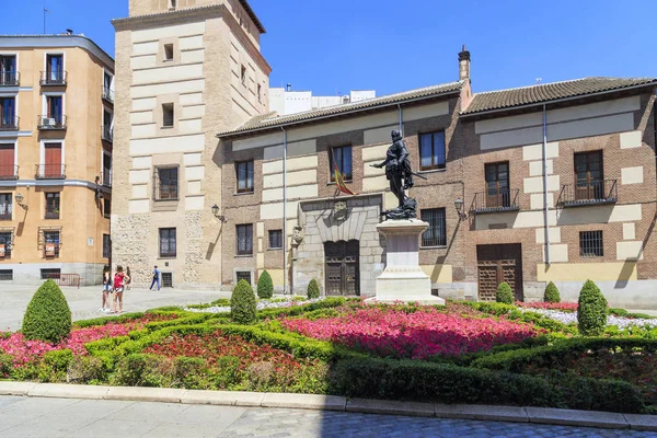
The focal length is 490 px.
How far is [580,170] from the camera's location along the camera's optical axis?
72.1 feet

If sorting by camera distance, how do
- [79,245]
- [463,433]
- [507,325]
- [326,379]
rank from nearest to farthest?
[463,433] < [326,379] < [507,325] < [79,245]

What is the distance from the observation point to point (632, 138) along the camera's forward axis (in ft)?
68.0

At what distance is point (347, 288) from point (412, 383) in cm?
2002

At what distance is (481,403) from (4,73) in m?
40.7

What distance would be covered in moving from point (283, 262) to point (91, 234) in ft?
53.4

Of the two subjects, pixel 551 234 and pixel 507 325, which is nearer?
pixel 507 325

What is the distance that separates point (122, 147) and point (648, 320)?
29667 millimetres

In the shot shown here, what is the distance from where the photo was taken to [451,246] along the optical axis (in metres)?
23.8

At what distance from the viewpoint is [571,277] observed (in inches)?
849

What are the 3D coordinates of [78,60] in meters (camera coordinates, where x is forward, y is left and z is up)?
(35.00, 18.00, 11.38)

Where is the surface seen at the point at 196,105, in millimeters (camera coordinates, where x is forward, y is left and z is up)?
(30703, 8327, 7152)

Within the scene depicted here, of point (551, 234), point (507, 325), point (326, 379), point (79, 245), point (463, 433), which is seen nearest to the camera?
point (463, 433)

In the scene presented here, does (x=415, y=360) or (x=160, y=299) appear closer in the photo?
(x=415, y=360)

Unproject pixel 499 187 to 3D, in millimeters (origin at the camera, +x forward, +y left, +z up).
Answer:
(23547, -8294, 1510)

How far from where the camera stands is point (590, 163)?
21.8 metres

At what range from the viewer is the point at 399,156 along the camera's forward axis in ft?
52.4

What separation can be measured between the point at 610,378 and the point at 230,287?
24341 millimetres

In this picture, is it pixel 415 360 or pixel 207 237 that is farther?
pixel 207 237

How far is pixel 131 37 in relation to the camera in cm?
3219

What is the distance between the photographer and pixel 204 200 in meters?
29.8

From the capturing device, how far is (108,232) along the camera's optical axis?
37906 mm

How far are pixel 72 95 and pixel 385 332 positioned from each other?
1314 inches
